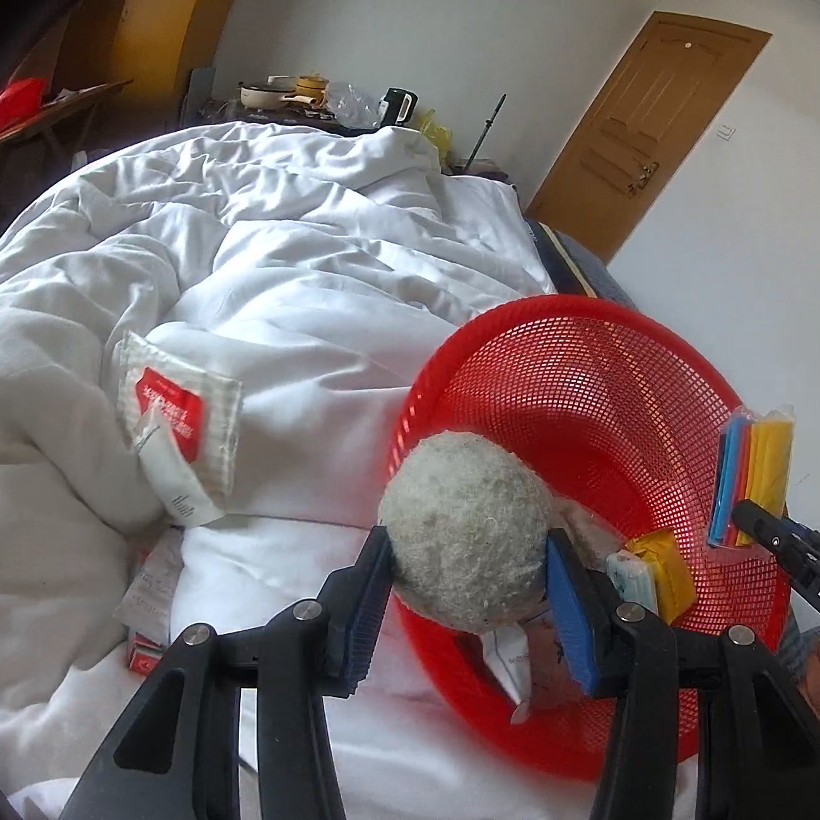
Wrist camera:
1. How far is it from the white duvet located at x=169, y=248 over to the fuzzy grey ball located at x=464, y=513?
about 54.8 cm
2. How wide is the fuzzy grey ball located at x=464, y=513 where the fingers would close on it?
about 4.6 cm
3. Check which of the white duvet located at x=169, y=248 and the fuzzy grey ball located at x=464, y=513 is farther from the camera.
the white duvet
